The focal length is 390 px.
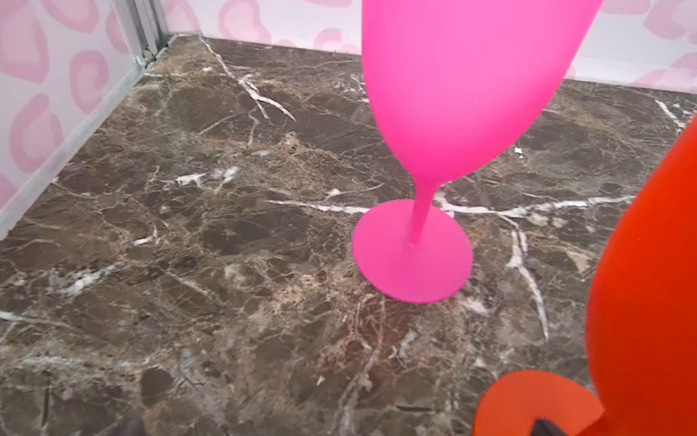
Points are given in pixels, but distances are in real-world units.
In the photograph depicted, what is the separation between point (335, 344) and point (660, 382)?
0.144 metres

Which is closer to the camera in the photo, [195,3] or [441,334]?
[441,334]

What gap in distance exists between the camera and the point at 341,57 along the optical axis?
392 millimetres

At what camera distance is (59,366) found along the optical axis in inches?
7.38

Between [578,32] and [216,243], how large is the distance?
20.5cm

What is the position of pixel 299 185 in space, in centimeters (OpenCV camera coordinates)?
(-3.5, -2.2, 27.5)

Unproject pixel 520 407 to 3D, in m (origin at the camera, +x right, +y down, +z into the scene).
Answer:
(0.082, 0.085, 0.187)

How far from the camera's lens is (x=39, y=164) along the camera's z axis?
1.082ft

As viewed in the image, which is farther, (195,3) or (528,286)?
(195,3)

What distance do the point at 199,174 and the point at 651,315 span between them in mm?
263

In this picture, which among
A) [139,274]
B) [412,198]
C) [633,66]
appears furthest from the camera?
[633,66]

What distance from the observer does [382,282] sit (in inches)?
8.95

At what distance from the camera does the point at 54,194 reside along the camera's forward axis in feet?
0.843

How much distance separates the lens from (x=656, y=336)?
0.081 m

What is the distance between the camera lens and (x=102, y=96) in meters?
0.393

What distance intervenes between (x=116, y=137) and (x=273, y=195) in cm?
13.9

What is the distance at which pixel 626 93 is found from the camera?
1.229 feet

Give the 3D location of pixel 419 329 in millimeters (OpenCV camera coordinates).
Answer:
(38, 57, 212)

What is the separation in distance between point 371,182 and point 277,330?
122 mm

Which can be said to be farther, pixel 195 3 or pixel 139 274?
pixel 195 3

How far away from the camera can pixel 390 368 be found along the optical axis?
0.197 m

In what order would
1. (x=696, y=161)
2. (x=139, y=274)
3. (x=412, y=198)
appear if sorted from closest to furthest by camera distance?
(x=696, y=161) → (x=139, y=274) → (x=412, y=198)
